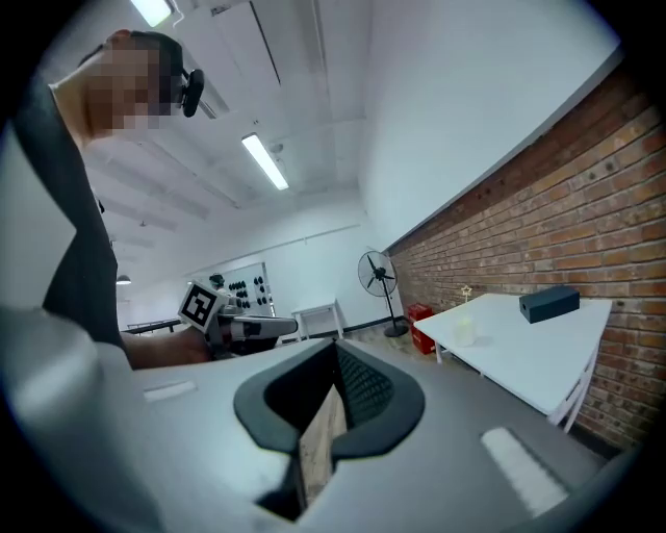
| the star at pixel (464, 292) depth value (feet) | 3.5 |
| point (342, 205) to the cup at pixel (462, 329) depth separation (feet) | 9.1 |
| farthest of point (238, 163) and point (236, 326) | point (238, 163) |
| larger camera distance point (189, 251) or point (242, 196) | point (189, 251) |
